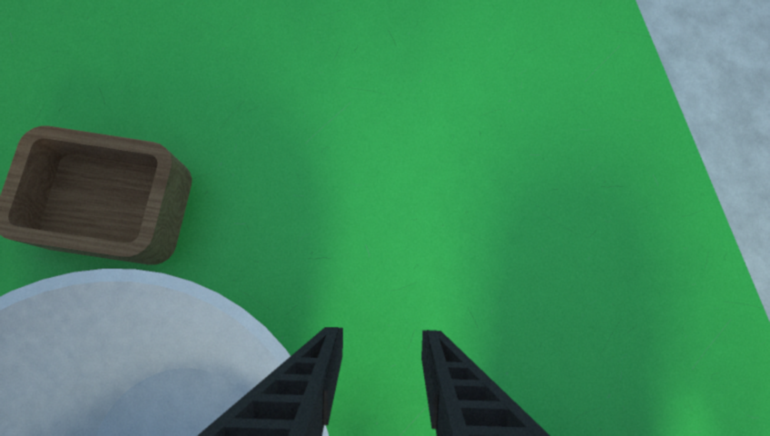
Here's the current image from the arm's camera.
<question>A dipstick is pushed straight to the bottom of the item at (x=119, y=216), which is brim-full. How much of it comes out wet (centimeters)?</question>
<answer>2.3</answer>
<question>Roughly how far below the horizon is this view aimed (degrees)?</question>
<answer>77</answer>
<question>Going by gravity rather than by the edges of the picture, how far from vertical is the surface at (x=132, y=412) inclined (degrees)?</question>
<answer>90</answer>
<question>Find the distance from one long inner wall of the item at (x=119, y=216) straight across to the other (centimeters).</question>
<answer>4.5</answer>
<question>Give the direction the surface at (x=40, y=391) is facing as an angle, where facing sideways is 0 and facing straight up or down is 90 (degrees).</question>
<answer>28</answer>
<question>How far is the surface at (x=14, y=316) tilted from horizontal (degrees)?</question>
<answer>80</answer>
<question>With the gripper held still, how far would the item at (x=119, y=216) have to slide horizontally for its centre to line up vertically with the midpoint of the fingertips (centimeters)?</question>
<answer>15.7</answer>
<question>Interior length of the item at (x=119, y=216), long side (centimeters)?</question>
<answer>6.2</answer>
